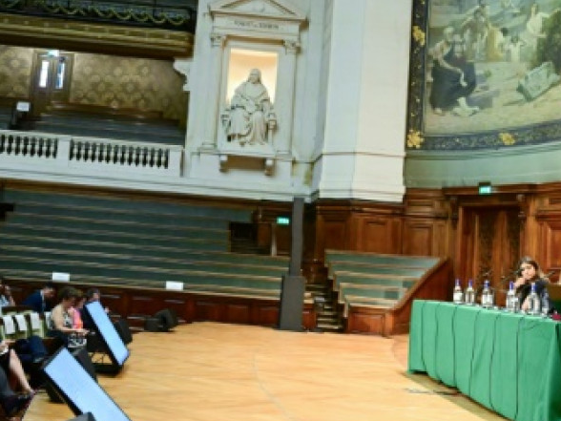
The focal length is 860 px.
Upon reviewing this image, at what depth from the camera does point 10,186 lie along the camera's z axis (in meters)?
16.2

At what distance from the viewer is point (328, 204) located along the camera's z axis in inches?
582

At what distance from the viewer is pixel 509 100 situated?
1353 cm

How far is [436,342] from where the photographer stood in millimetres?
7296

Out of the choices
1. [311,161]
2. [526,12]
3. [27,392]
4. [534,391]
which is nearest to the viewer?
[534,391]

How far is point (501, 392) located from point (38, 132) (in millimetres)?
13671

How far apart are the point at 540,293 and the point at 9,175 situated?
38.7ft

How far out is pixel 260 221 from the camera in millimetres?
15453

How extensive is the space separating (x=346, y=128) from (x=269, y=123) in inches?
88.2

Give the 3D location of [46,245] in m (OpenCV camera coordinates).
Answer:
(-3.73, 0.55, 13.85)

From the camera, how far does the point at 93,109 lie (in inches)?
812

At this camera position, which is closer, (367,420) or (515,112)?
(367,420)

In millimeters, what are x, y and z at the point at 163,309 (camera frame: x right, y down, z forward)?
(-1579, 1328, 11817)

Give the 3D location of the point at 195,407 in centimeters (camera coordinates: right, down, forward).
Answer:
(-51, 116, 523)

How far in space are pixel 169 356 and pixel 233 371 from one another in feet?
3.28

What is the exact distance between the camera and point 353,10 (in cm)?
1505

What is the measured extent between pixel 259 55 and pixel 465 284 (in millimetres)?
6370

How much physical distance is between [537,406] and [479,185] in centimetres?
881

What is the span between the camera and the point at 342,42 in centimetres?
1511

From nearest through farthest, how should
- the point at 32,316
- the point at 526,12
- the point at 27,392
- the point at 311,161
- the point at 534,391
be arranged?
the point at 534,391 → the point at 27,392 → the point at 32,316 → the point at 526,12 → the point at 311,161

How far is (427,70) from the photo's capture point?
48.6ft

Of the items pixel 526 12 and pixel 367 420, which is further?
pixel 526 12

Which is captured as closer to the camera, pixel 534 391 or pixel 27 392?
pixel 534 391
